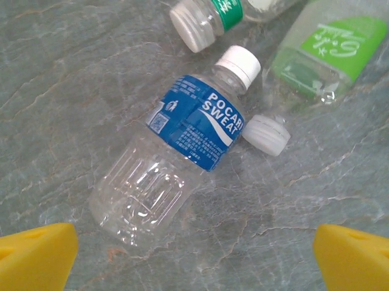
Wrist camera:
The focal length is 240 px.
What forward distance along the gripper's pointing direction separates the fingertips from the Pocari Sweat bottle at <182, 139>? 7.0 centimeters
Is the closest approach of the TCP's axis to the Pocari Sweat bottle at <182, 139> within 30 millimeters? yep
